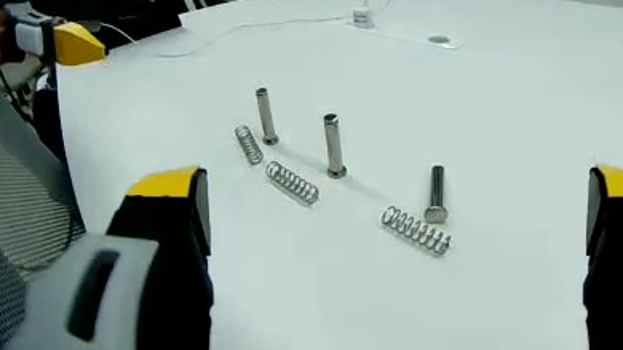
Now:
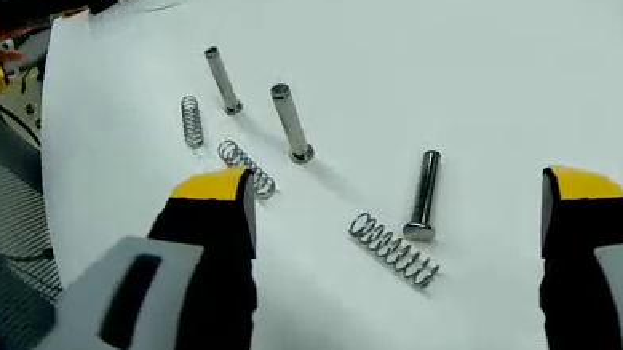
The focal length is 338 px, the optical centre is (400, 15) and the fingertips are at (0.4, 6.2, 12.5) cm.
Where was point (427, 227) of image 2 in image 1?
[442, 209]
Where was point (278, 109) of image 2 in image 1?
[327, 133]
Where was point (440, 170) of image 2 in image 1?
[446, 178]
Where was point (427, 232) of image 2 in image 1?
[442, 213]
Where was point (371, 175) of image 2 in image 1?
[393, 184]
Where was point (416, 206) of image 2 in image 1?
[431, 198]
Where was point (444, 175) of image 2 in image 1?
[449, 182]
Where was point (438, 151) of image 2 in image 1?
[443, 166]
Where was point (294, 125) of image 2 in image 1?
[336, 148]
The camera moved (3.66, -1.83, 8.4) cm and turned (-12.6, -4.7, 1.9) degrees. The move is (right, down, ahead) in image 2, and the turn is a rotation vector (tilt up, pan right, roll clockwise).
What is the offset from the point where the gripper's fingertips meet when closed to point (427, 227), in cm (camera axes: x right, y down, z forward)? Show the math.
Same point in image 1: (442, 209)
Lens distortion: large, but it mostly cancels out here
Corrected for the turn = (442, 209) rotated by (12.6, 4.7, -1.9) degrees = (470, 120)
Disparity in y = 120 − 227 = -107 px
Pixels from centre = 120 − 15 = 105 px
Depth = (focal length × move down − pixels from centre × move ahead) ÷ disparity = (338 × (-1.83) − 105 × 8.4) ÷ (-107) = (-618.54 − 882) ÷ (-107) = -1500.54 ÷ (-107) = 14.0 cm
Right of the camera ≈ 1.3 cm
Down from the camera ≈ 10.3 cm
From the fingertips = (right, down, depth) − fingertips = (1.3, 10.3, 14.0) − (0.4, 6.2, 12.5) = (0.9, 4.1, 1.5) cm
Is that point where the fingertips would close? no
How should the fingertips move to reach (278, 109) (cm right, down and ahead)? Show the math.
Same point in image 1: (327, 133)
Lens distortion: small
Corrected for the turn = (327, 133) rotated by (12.6, 4.7, -1.9) degrees = (361, 55)
Disparity in x = 361 − 278 = 83 px
Pixels from centre = 361 − 400 = -39 px
Depth = (focal length × move right − pixels from centre × move ahead) ÷ disparity = (338 × 3.66 − (-39) × 8.4) ÷ 83 = (1237.08 − (-327.6)) ÷ 83 = 1564.68 ÷ 83 = 18.9 cm
Right of the camera ≈ -7.4 cm
Down from the camera ≈ 5.6 cm
From the fingertips = (right, down, depth) − fingertips = (-7.4, 5.6, 18.9) − (0.4, 6.2, 12.5) = (-7.8, -0.6, 6.4) cm
Is that point where the fingertips would close? no
